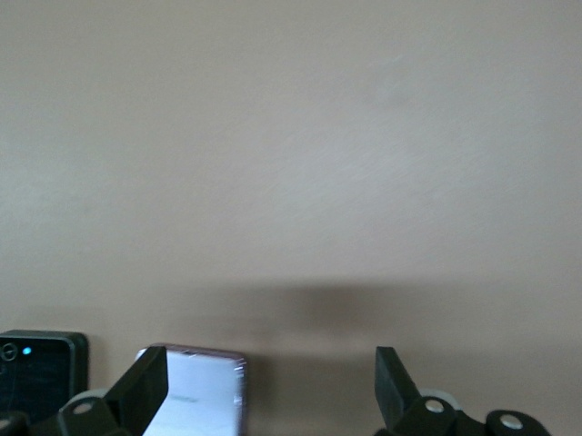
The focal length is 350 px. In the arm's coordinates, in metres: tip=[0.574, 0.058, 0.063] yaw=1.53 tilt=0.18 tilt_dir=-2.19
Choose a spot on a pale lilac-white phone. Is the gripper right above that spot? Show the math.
Pale lilac-white phone: at (205, 403)
Spot straight below the gripper: (294, 315)
Error right in the image ≈ -0.059 m
Error up in the image ≈ -0.055 m
Image right, in the arm's axes = (cos(yaw), sin(yaw)) = (cos(1.53), sin(1.53)) = (0.041, 0.999)
Image up, in the arm's axes = (-sin(yaw), cos(yaw)) = (-0.999, 0.041)
Move = error right × image right + error up × image up = -0.059 × (0.041, 0.999) + (-0.055) × (-0.999, 0.041) = (0.053, -0.061) m
Target = tip + move = (0.574, 0.058) + (0.053, -0.061) = (0.627, -0.003) m
Distance to move = √(0.053² + (-0.061)²) = 0.081 m
Lined up (within 0.02 m)? 0.081 ≥ 0.02, so no
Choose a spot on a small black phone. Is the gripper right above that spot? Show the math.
Small black phone: at (43, 363)
Spot straight below the gripper: (294, 315)
Error right in the image ≈ -0.180 m
Error up in the image ≈ -0.033 m
Image right, in the arm's axes = (cos(yaw), sin(yaw)) = (cos(1.53), sin(1.53)) = (0.041, 0.999)
Image up, in the arm's axes = (-sin(yaw), cos(yaw)) = (-0.999, 0.041)
Move = error right × image right + error up × image up = -0.180 × (0.041, 0.999) + (-0.033) × (-0.999, 0.041) = (0.026, -0.181) m
Target = tip + move = (0.574, 0.058) + (0.026, -0.181) = (0.600, -0.123) m
Distance to move = √(0.026² + (-0.181)²) = 0.183 m
Lined up (within 0.02 m)? 0.183 ≥ 0.02, so no
